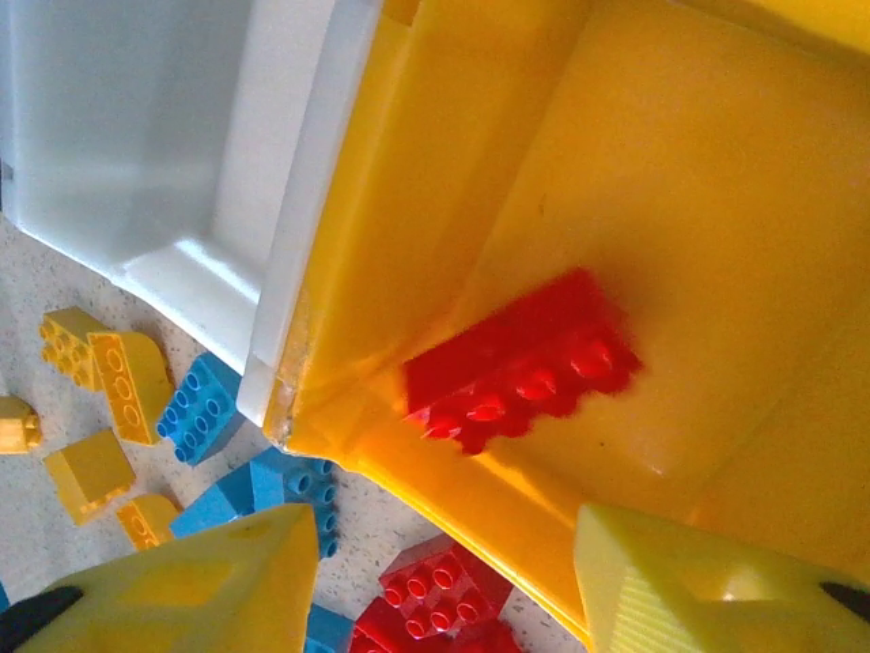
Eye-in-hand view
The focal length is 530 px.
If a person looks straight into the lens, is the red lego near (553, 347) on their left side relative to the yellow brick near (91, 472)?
yes
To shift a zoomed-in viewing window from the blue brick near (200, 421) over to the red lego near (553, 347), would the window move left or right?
right
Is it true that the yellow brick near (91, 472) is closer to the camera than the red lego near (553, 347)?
no
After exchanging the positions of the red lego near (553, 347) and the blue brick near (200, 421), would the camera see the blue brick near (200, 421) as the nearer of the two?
yes
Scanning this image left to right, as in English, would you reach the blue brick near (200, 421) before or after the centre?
before
